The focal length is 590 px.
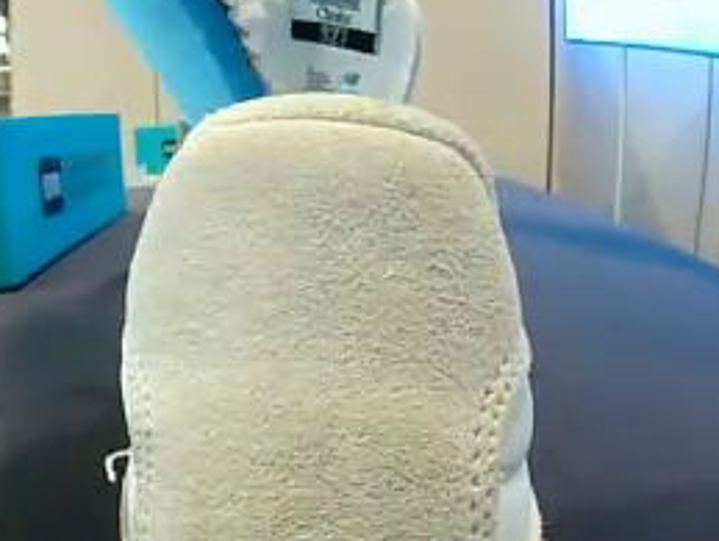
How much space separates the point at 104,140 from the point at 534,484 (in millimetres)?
635

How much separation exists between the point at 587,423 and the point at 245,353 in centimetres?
20.3

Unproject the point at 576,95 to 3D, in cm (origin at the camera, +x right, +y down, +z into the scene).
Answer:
(83.8, -70.0, 211.8)

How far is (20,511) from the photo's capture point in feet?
0.546

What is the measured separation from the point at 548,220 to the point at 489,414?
63.9 centimetres

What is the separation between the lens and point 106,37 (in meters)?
2.259

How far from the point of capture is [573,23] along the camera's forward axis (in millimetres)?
1851

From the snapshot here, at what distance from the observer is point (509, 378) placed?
75 mm

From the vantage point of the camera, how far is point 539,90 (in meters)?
2.125

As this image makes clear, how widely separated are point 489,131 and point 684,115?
2.978 ft

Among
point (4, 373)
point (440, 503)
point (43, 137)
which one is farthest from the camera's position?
point (43, 137)

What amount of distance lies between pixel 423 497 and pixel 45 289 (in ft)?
1.434

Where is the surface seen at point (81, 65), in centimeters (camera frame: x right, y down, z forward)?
(-120.7, -95.2, 229.9)

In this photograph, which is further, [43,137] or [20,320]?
[43,137]

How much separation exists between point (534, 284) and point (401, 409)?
1.246 feet

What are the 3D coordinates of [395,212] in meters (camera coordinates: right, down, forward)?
(0.005, -0.008, 0.076)

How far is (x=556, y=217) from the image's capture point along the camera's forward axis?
701 millimetres

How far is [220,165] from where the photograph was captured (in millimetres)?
78

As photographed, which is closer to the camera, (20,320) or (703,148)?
(20,320)

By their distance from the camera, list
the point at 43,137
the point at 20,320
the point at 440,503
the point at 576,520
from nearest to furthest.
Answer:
the point at 440,503, the point at 576,520, the point at 20,320, the point at 43,137

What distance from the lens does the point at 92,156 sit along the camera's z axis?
611mm

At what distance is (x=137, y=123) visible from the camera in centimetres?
234.2
